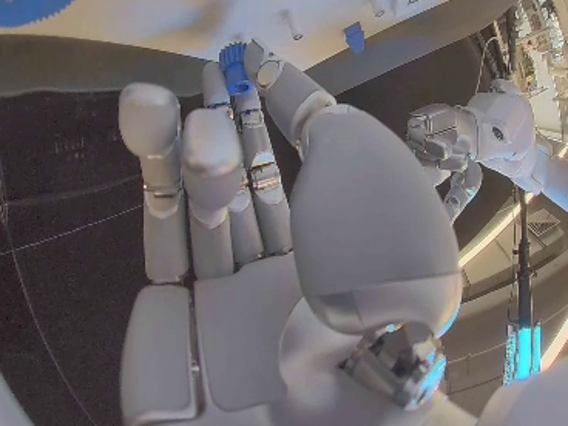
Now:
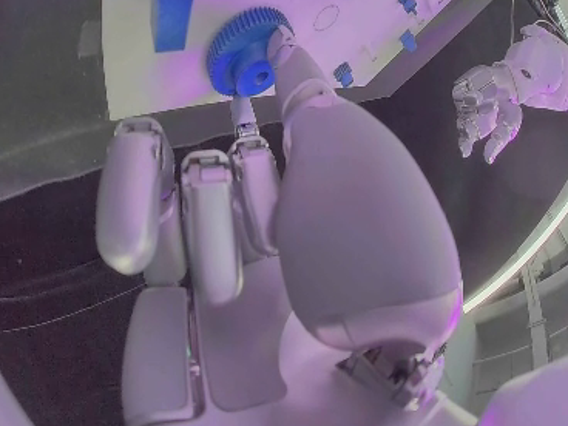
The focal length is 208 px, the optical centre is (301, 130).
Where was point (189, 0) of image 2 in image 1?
moved
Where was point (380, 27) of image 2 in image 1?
out of view
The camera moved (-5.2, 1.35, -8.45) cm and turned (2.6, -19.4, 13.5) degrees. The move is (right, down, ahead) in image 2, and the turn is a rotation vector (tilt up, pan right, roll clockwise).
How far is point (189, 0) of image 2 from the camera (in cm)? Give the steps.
Match in image 1: it moved, so can't triangulate
Estimated depth ~ 5.8 cm
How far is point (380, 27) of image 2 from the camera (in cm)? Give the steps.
Match in image 1: out of view, so can't triangulate
Estimated depth ~ 21.8 cm
